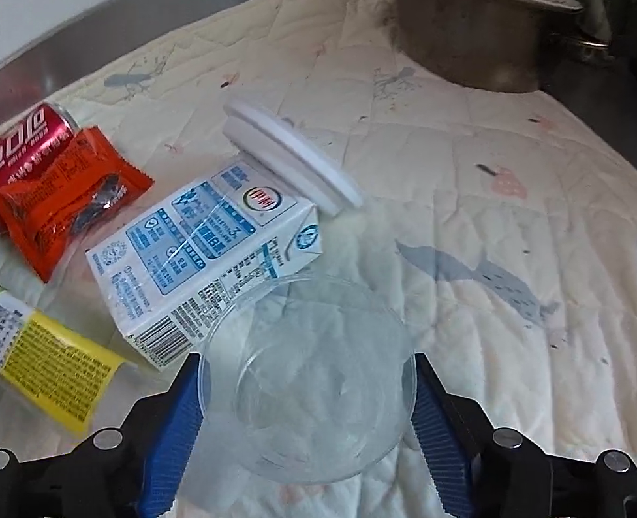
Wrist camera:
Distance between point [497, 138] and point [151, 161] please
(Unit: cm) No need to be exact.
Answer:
I'd say 27 centimeters.
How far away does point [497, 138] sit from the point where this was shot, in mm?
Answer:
Depth: 268 millimeters.
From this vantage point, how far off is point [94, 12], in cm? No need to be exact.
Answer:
That's 27 centimeters.
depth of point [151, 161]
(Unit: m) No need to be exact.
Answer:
Around 0.29 meters.
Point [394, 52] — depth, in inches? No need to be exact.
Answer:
14 inches, roughly.
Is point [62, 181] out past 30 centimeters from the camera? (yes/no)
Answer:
No
